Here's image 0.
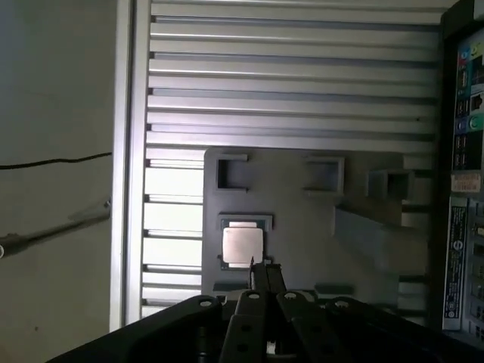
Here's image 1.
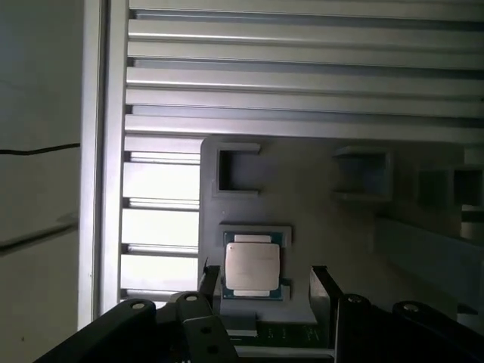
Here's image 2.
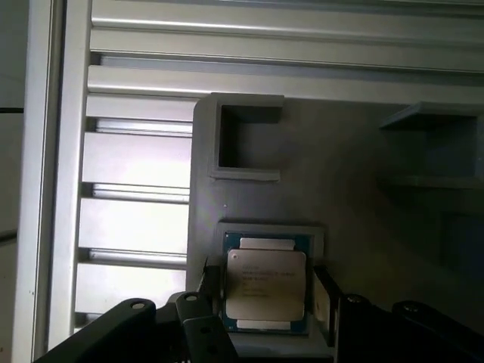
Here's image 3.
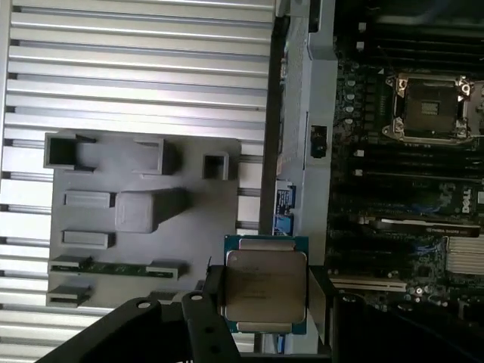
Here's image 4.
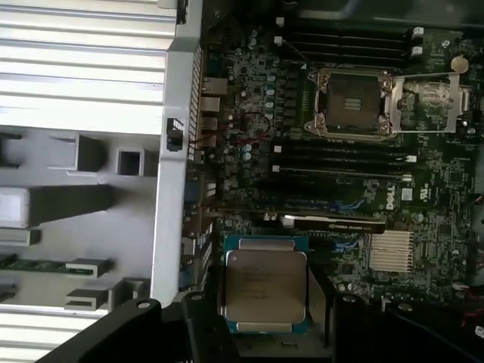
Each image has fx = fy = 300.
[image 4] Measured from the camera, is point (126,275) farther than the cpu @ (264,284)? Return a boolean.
True
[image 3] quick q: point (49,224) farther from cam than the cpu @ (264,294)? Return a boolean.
True
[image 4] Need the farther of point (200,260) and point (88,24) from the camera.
In terms of distance to the camera, between point (200,260) and point (88,24) the larger belongs to point (88,24).
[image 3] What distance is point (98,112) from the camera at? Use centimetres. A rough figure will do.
Point (98,112) lies at roughly 36 centimetres from the camera.
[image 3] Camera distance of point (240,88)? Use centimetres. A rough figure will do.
Seen from the camera, point (240,88) lies at a depth of 35 centimetres.
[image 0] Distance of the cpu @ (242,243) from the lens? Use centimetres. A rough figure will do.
The cpu @ (242,243) appears at a camera distance of 31 centimetres.
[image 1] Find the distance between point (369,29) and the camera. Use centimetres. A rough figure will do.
From the lens, point (369,29) is about 25 centimetres away.
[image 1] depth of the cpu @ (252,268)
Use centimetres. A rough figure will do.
The estimated depth of the cpu @ (252,268) from the camera is 23 centimetres.
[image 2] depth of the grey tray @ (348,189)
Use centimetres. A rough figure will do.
The grey tray @ (348,189) has a depth from the camera of 17 centimetres.
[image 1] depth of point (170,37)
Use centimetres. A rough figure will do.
Along the camera's viewing axis, point (170,37) is 25 centimetres out.
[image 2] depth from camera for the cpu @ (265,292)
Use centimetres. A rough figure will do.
The depth at the cpu @ (265,292) is 16 centimetres.
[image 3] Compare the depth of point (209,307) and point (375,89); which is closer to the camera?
From the camera's viewpoint, the closer of point (209,307) and point (375,89) is point (209,307).
